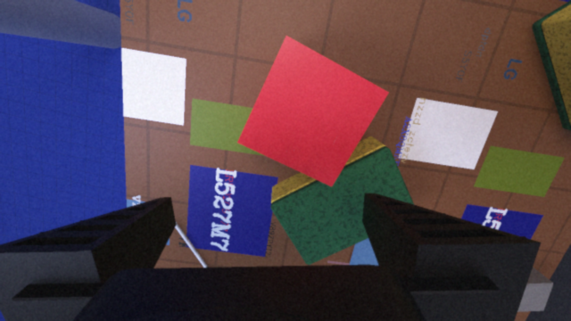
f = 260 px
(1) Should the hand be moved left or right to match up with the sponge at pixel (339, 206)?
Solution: Right.
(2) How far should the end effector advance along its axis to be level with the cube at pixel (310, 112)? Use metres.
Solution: 0.026 metres.
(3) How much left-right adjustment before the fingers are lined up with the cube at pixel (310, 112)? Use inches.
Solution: 0.8 inches to the right.
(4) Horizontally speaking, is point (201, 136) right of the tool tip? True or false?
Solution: False.
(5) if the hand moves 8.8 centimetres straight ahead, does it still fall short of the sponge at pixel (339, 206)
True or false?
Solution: False.
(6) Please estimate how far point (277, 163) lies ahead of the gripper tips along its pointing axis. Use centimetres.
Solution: 8.5 centimetres.
